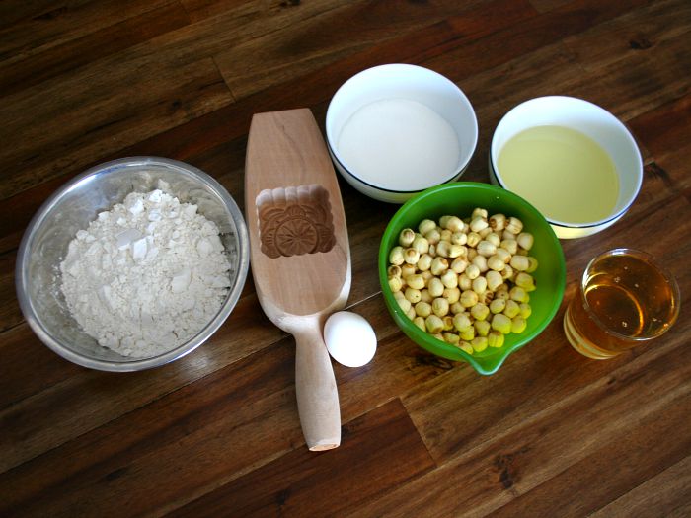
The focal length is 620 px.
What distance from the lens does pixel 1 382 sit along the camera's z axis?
81 cm

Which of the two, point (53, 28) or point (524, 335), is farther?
point (53, 28)

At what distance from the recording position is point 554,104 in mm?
890

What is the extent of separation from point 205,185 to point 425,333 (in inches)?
13.7

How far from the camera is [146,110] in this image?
3.20 ft

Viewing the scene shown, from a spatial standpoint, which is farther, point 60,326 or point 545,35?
point 545,35

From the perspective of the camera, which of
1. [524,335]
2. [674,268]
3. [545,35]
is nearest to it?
[524,335]

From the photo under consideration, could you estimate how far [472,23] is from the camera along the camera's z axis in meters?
1.06

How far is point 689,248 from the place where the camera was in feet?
2.96

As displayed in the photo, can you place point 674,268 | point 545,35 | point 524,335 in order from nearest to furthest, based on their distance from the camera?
point 524,335
point 674,268
point 545,35

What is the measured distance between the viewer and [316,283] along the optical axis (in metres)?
0.79

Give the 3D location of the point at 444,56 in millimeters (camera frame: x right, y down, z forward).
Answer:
(164, -335, 1029)

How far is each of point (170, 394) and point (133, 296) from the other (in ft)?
0.44

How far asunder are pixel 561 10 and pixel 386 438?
788 mm

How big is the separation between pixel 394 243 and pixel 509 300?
16 cm

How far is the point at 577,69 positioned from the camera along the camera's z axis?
1026 mm

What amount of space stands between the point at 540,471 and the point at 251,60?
2.46 ft

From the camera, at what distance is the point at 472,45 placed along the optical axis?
1.04 metres

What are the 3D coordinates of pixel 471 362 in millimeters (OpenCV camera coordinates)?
(142, 117, 701)

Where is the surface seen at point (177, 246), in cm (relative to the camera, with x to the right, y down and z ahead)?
(-22, -2, 81)

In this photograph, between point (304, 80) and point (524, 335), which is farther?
point (304, 80)

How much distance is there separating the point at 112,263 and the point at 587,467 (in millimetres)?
661

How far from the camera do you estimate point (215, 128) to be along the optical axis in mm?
963
